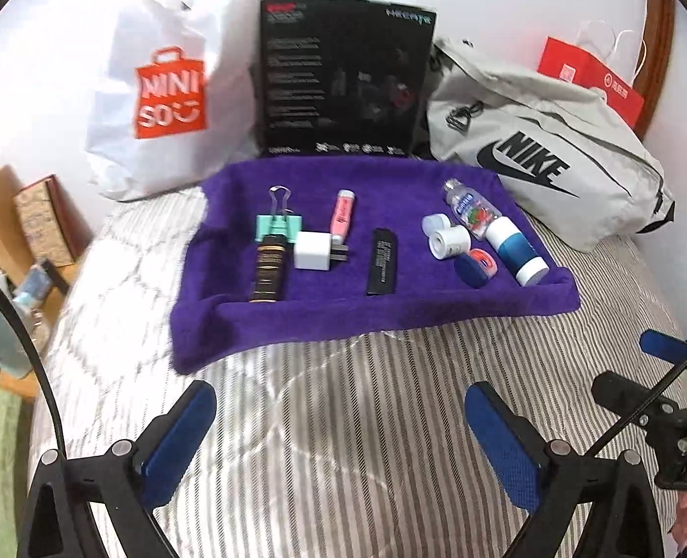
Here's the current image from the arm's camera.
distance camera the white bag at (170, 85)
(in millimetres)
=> It's 224 millimeters away.
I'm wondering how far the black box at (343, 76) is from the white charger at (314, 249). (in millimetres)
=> ~238 millimeters
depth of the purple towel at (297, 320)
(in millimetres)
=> The camera is 206 millimeters from the purple towel at (297, 320).
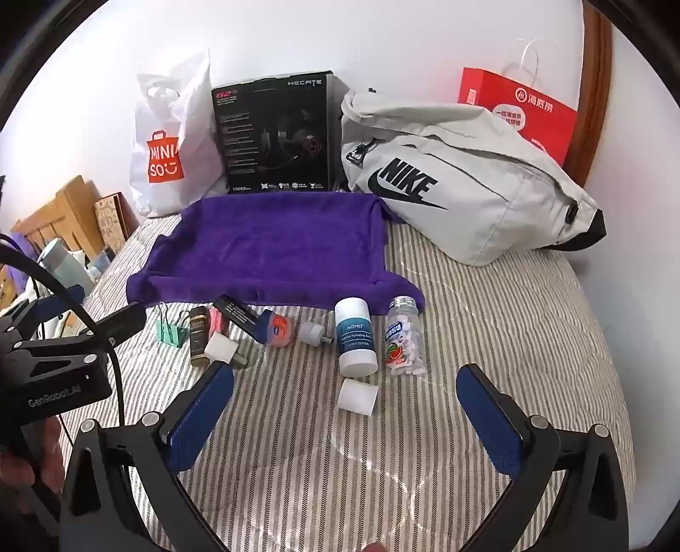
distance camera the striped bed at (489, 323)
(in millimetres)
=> It's 286 millimeters away.
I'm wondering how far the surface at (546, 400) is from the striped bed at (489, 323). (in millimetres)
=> ~124 millimeters
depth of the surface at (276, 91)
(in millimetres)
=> The camera is 330 millimeters from the surface at (276, 91).
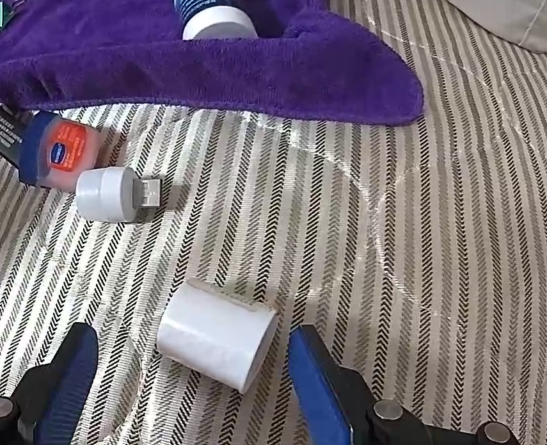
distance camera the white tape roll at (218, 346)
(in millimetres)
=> It's 110 millimeters away.
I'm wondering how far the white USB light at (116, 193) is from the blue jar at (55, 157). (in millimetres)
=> ~39 millimeters
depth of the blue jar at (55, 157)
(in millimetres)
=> The camera is 151 millimeters from the blue jar at (55, 157).
